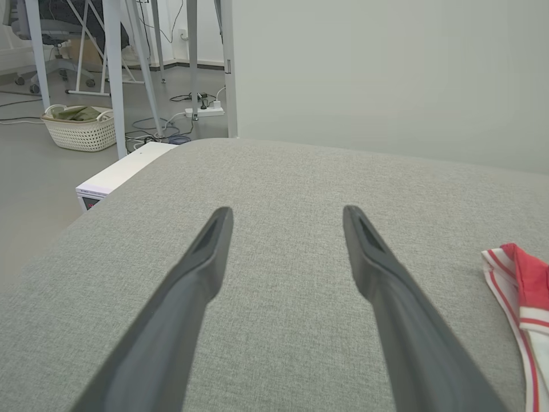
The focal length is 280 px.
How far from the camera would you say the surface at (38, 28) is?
It's roughly 129.0 cm from the lens.
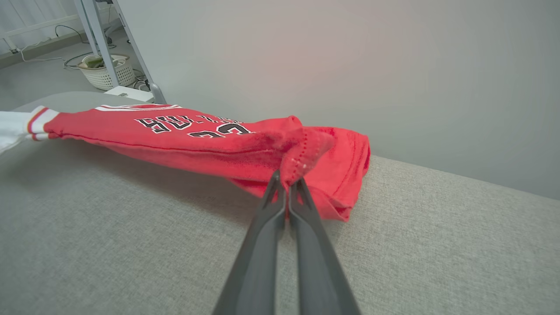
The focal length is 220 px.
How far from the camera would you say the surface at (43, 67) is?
It's roughly 186.0 cm from the lens.
